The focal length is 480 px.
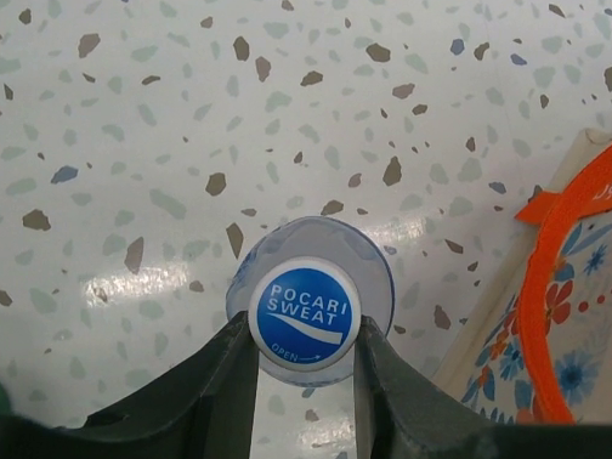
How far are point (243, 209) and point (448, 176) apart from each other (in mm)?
170

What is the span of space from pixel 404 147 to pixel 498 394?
0.202 metres

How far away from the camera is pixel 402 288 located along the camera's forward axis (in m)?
0.372

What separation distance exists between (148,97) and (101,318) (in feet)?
0.559

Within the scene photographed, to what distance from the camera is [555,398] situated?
205 millimetres

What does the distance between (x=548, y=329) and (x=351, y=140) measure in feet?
0.671

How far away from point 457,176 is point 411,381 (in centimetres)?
32.6

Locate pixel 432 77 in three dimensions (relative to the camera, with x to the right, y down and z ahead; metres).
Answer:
(0.108, -0.129, 0.400)

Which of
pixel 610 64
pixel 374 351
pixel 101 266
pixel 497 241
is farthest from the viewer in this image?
pixel 610 64

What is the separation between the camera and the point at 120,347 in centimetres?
34.5

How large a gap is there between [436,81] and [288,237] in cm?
29.7

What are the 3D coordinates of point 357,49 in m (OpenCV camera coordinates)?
(0.043, -0.150, 0.397)

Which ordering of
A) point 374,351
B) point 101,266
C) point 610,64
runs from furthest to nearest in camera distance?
point 610,64 → point 101,266 → point 374,351

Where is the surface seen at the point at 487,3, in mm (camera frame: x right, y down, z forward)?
(161, -201, 415)

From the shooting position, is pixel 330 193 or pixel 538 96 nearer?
pixel 330 193

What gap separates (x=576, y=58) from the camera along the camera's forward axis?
0.417 m

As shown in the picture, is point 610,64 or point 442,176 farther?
point 610,64

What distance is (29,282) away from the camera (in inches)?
13.63

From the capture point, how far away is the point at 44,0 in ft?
1.237

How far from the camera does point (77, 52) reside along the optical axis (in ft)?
1.225

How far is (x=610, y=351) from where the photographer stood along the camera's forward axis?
0.722 feet

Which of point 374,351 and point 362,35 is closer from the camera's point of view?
point 374,351

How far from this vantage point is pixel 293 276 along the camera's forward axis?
0.123 metres
